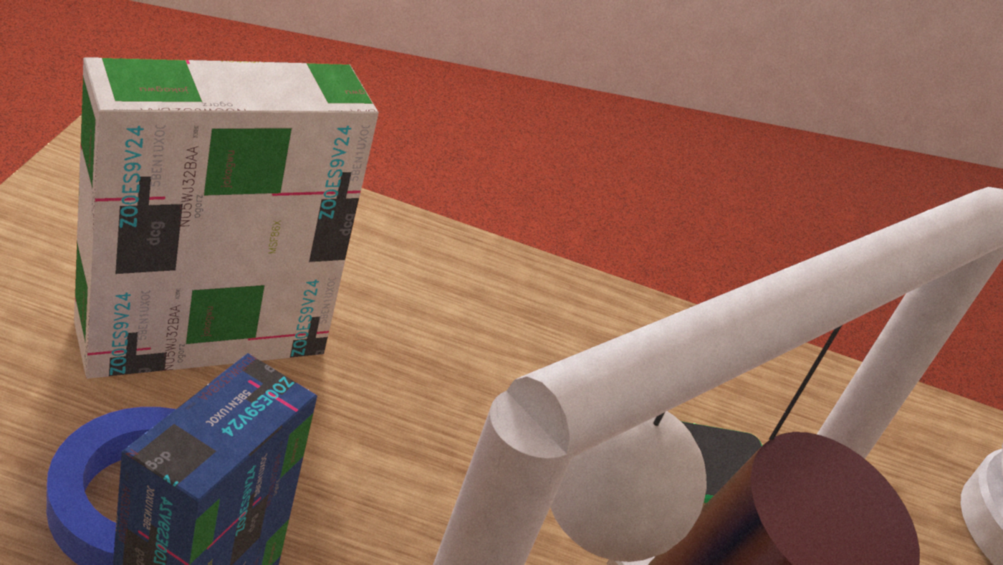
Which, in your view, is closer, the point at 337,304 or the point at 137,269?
the point at 137,269

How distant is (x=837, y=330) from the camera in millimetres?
440

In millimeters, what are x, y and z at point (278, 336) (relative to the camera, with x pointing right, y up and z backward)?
(-157, -38, -772)

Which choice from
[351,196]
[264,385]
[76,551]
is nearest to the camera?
[264,385]

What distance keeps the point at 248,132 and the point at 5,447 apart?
0.243 m

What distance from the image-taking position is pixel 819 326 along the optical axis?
0.381m

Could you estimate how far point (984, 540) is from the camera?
0.819 meters

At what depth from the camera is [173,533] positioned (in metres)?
0.477

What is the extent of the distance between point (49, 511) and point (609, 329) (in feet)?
1.514

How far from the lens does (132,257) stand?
0.676 meters

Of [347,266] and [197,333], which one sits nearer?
[197,333]

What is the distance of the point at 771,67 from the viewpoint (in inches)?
123.59

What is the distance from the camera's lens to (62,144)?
914mm

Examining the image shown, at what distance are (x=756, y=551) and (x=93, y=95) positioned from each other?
430 millimetres

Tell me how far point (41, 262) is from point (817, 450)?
0.576 metres

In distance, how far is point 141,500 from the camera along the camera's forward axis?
0.477 m

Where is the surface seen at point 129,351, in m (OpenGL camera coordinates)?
(-0.245, -0.046, -0.725)
